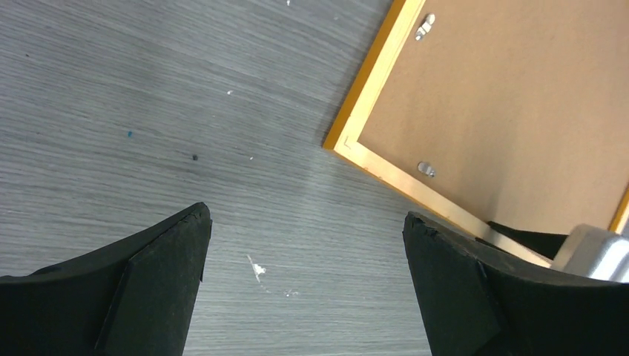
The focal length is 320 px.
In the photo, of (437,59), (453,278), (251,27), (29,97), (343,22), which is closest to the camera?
(453,278)

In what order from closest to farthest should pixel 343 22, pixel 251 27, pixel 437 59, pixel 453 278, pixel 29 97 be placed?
1. pixel 453 278
2. pixel 29 97
3. pixel 251 27
4. pixel 343 22
5. pixel 437 59

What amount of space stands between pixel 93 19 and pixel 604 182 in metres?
0.558

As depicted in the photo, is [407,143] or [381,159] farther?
[407,143]

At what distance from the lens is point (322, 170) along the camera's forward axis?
0.245m

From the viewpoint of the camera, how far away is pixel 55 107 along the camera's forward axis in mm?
173

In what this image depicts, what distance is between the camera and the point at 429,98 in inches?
10.62

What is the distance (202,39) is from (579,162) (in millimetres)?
433

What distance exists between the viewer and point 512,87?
12.21 inches

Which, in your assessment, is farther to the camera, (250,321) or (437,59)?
(437,59)

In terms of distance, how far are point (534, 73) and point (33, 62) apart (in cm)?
40.2

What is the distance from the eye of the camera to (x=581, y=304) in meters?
0.050

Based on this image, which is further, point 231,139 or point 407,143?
point 407,143

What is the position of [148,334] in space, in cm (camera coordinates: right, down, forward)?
(-4.6, 4.3, 8.8)

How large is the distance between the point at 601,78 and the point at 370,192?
0.330 metres

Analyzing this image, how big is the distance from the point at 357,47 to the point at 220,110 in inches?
4.47

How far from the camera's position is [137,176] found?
7.67 inches

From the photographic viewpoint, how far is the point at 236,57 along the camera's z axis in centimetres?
20.7

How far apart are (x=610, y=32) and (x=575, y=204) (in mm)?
201

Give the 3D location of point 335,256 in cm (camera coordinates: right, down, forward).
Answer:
(1.7, 6.5, 26.3)

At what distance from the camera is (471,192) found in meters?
0.307

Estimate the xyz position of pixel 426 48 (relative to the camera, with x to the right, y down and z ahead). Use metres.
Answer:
(0.092, -0.106, 0.261)

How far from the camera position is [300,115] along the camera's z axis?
23.1 cm
